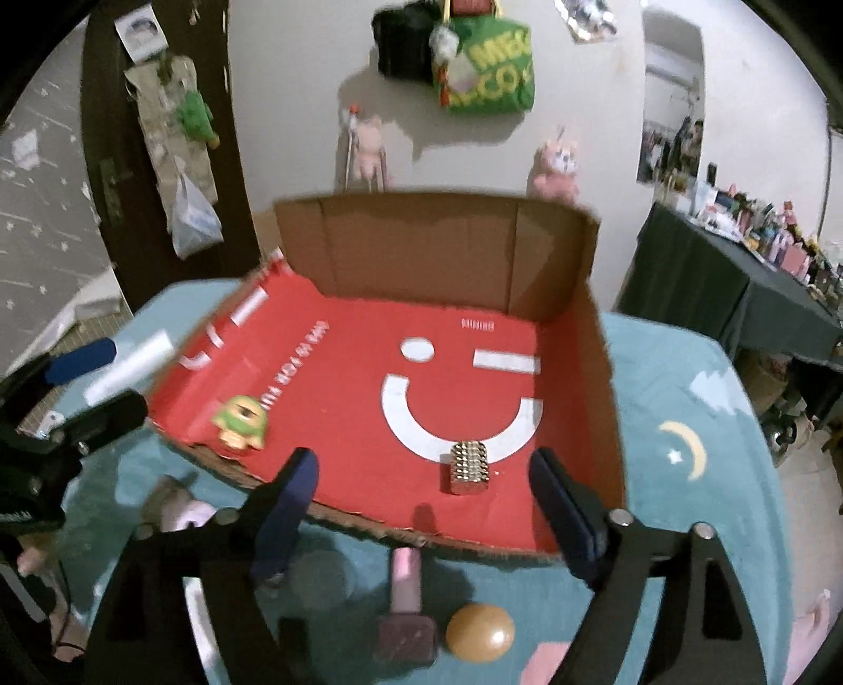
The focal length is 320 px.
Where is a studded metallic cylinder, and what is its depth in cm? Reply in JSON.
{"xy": [469, 467], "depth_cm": 19.9}
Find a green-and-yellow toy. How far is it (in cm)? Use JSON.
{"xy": [241, 419], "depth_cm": 21.8}
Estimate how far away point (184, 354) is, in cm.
24.4
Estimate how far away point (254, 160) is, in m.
1.153
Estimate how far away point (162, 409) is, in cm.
21.8
